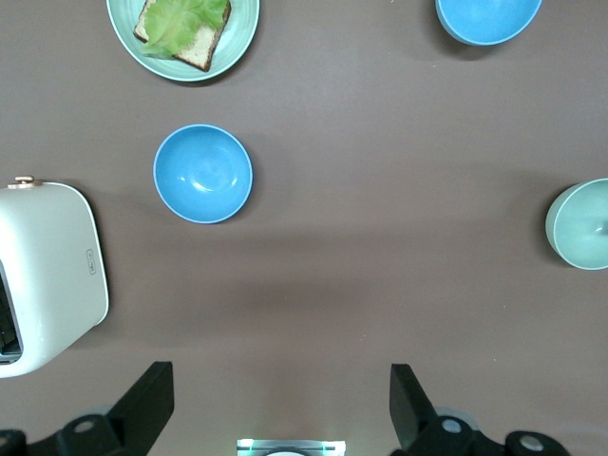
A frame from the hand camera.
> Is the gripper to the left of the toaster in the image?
No
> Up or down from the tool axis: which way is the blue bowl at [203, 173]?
Shift up.
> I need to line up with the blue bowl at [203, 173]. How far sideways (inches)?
Probably 5.6in to the left.
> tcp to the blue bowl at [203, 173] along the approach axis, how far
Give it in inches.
About 15.4in, forward only.
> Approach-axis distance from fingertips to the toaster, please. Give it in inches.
About 11.3in, forward only.
